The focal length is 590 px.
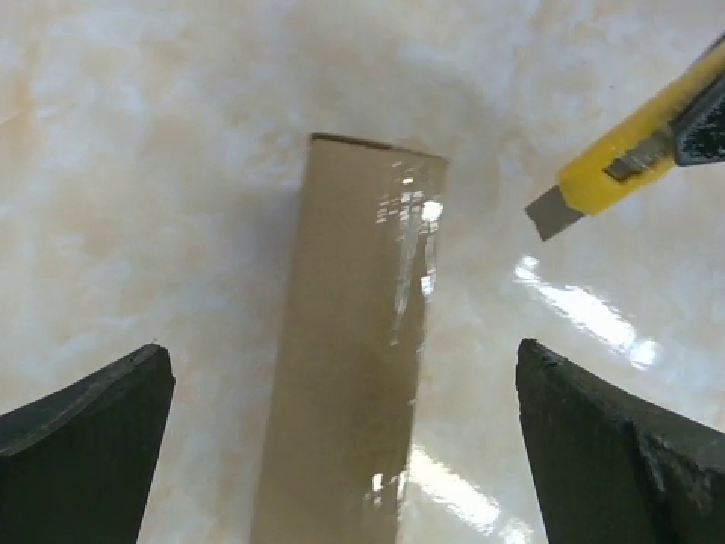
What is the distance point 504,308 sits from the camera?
308mm

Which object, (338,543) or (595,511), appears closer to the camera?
(595,511)

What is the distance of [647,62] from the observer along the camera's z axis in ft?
1.072

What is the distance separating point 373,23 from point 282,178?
3.77 inches

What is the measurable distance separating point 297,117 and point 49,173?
0.129 meters

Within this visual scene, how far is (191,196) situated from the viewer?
297 mm

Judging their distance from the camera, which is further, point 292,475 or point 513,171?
point 513,171

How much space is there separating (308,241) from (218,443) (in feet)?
0.444

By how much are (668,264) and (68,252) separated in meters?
0.310

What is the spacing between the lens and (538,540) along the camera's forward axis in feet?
0.986

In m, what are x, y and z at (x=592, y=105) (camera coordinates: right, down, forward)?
(0.123, -0.089, 0.322)

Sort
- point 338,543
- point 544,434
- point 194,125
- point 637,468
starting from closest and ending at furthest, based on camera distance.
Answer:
1. point 637,468
2. point 544,434
3. point 338,543
4. point 194,125

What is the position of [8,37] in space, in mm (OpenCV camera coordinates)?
(-181, -120, 294)

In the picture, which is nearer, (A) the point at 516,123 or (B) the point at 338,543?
(B) the point at 338,543

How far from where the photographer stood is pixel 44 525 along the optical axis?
0.086 meters

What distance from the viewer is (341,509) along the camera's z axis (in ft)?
0.659

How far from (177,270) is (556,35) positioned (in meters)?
0.235

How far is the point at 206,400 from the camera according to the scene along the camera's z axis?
0.289m

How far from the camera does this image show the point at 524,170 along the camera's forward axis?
315 mm

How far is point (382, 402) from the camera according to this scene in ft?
0.672

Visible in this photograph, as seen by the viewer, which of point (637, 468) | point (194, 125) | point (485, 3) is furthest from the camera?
point (485, 3)

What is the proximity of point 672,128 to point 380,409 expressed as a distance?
125mm

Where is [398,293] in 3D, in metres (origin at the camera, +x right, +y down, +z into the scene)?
(0.013, 0.008, 0.209)
